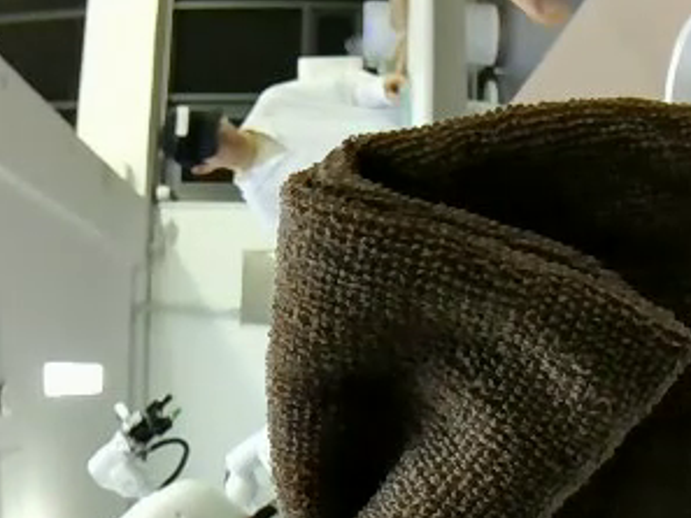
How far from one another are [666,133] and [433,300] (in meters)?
0.043

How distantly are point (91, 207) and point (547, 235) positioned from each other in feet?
14.984

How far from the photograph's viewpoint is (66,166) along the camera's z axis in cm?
417.7

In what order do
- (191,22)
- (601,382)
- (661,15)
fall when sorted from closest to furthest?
(601,382), (661,15), (191,22)

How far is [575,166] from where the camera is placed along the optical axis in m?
0.118

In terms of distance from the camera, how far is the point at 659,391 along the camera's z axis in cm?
10.6

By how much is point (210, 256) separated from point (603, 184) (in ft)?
17.250

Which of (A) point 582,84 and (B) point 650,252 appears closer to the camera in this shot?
(B) point 650,252

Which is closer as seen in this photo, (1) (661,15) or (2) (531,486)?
(2) (531,486)

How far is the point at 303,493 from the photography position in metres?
0.123

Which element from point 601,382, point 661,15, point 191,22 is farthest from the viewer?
point 191,22

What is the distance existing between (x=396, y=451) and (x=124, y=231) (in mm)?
4965

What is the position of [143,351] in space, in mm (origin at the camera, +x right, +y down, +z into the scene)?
(-1246, 558, 5102)

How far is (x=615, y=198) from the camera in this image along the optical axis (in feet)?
0.388

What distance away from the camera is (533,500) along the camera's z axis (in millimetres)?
110

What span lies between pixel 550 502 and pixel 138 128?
204.86 inches

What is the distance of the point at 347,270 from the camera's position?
11.5 cm

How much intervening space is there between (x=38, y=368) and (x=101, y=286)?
2.879ft

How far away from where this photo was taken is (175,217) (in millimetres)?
5312

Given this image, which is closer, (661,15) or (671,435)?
(671,435)

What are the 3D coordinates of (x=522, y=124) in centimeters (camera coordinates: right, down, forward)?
(2.5, -2.0, 12.0)

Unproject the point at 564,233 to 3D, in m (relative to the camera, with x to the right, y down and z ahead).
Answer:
(0.031, -0.004, 0.118)

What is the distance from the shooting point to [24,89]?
373.3cm
